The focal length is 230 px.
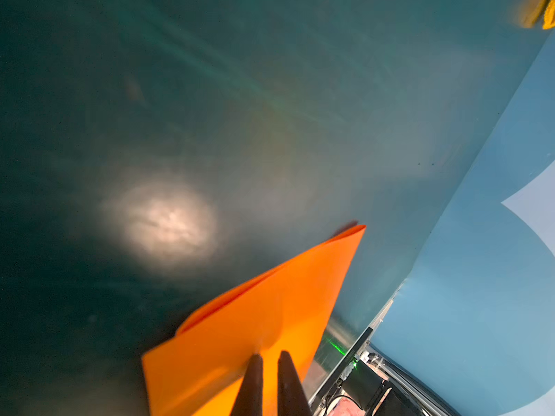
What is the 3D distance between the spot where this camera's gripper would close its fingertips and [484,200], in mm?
553

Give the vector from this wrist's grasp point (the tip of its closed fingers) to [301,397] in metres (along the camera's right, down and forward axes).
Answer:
(0.011, -0.004, -0.025)

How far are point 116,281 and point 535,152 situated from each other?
1.973 feet

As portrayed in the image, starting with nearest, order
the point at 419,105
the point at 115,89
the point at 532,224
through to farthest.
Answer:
the point at 115,89 → the point at 419,105 → the point at 532,224

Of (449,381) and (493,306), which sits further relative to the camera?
(449,381)

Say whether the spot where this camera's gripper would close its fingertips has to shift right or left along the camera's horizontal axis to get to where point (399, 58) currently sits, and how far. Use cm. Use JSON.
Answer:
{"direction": "right", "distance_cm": 3.7}

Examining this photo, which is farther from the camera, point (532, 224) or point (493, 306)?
point (493, 306)

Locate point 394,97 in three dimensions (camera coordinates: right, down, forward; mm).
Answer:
(37, -32, 76)

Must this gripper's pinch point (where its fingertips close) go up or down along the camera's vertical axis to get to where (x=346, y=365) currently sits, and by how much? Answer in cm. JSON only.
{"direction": "down", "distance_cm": 22.2}

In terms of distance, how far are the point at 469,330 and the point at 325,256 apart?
2.192 feet

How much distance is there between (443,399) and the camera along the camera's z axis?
61.6cm

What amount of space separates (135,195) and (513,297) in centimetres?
68.9

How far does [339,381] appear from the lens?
16.78 inches

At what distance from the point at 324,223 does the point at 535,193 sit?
55.5 cm

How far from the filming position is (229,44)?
0.03 m

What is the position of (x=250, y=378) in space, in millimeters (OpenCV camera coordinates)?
(-9, 52, 73)

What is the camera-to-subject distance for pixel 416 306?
599 mm

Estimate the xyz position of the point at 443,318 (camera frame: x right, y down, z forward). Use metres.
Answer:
(0.406, 0.254, 0.567)

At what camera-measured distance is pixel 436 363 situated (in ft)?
1.98

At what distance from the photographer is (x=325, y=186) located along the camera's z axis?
0.07 metres

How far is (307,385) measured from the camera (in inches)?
8.71

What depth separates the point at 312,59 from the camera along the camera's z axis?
0.151 feet

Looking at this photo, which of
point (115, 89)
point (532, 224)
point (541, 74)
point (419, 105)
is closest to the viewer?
point (115, 89)

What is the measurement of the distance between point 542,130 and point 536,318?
13.31 inches

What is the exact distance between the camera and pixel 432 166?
178 mm

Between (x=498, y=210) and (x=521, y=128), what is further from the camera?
(x=498, y=210)

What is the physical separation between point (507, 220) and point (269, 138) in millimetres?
598
